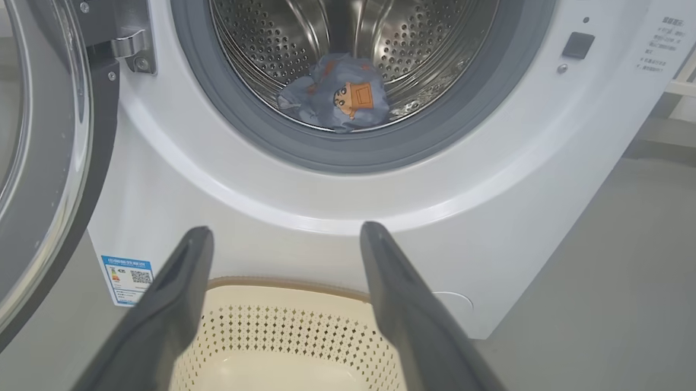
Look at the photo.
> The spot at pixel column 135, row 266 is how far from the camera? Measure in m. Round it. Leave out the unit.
0.45
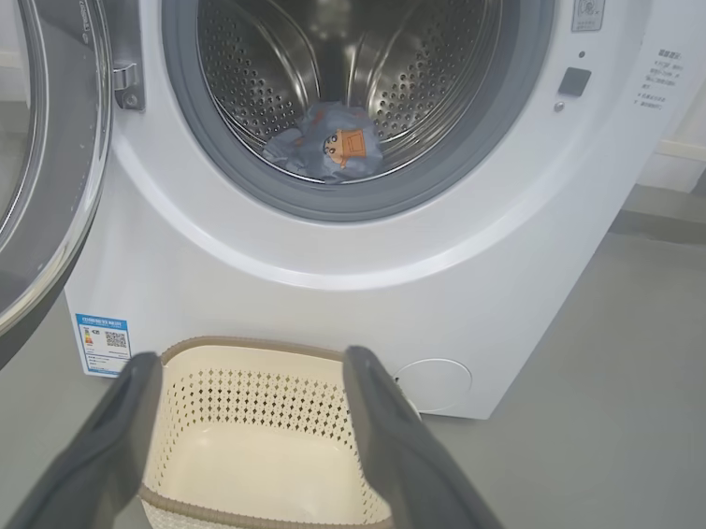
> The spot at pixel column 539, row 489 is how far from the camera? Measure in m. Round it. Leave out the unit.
0.59
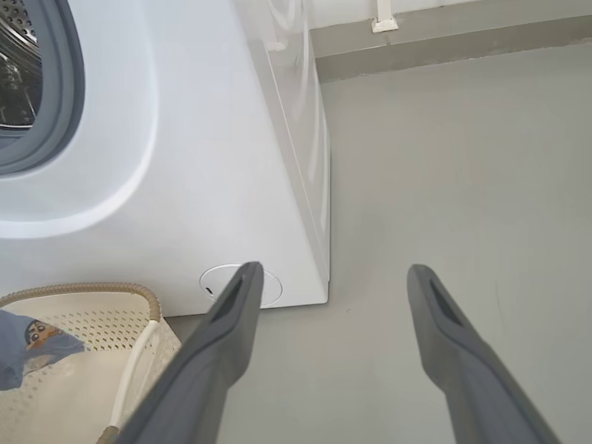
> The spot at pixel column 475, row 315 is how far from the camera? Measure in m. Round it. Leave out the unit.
0.44
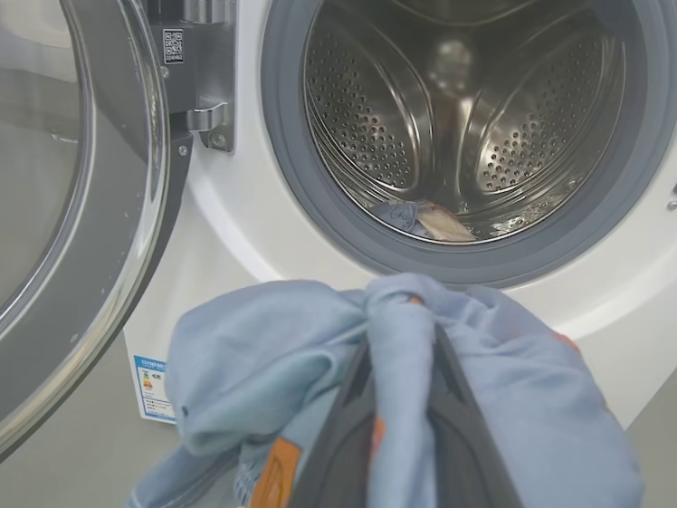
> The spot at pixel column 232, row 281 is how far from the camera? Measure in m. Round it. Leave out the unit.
0.42
